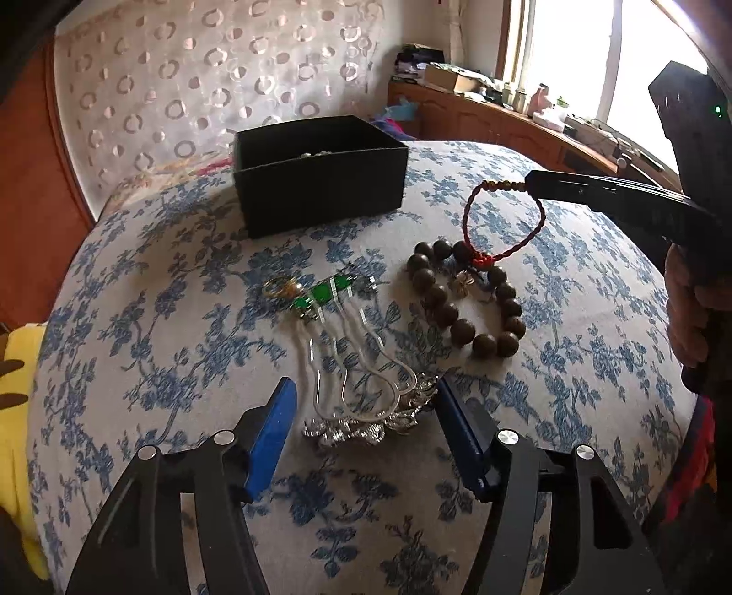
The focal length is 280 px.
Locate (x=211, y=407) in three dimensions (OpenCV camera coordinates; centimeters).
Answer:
(-7.5, 4.7, 11.7)

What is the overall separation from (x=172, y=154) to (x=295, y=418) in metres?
2.19

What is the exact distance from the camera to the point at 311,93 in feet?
5.11

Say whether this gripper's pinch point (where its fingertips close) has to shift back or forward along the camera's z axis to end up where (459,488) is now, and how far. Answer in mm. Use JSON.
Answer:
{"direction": "back", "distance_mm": 31}

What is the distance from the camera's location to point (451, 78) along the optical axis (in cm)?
123.1

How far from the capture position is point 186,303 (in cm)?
15.6

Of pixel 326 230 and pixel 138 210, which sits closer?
pixel 326 230

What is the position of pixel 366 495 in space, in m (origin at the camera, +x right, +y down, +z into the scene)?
(0.000, 0.076, 0.098)

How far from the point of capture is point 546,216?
0.25m

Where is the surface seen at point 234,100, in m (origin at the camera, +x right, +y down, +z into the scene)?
(-0.896, -1.440, 1.361)

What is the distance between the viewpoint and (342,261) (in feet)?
0.60

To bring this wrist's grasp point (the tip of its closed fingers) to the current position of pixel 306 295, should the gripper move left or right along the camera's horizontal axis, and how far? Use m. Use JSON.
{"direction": "left", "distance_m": 0.034}

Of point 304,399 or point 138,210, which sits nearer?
point 304,399

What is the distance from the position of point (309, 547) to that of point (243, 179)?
0.665 feet

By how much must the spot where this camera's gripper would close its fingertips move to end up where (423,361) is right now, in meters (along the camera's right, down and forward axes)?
(0.029, -0.010, 0.009)

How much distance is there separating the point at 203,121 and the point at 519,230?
2.09m

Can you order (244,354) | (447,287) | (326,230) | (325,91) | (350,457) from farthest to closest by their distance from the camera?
(325,91)
(326,230)
(447,287)
(244,354)
(350,457)

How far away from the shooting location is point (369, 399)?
0.13 m

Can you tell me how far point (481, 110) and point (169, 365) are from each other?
5.666ft

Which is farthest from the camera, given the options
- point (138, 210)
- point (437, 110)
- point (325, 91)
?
point (325, 91)

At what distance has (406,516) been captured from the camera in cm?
9.2

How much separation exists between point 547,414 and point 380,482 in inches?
3.70

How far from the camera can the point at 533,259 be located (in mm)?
199

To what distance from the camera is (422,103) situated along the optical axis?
1.53 meters

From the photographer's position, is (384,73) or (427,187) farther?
(384,73)

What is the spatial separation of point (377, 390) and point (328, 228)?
13.1 cm

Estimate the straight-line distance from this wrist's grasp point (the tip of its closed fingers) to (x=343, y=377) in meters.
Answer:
0.01
